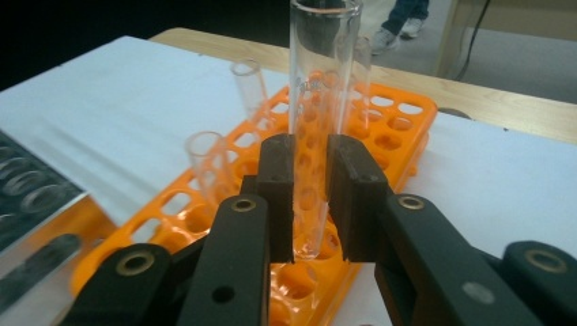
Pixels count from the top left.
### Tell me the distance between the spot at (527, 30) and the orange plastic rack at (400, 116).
1.273 m

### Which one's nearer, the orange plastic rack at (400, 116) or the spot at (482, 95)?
The orange plastic rack at (400, 116)

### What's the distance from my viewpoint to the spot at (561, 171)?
0.230 m

